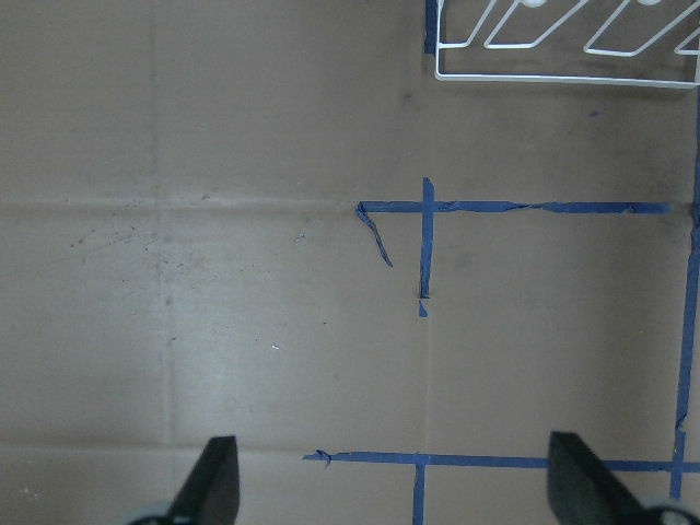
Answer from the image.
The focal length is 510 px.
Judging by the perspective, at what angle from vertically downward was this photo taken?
7 degrees
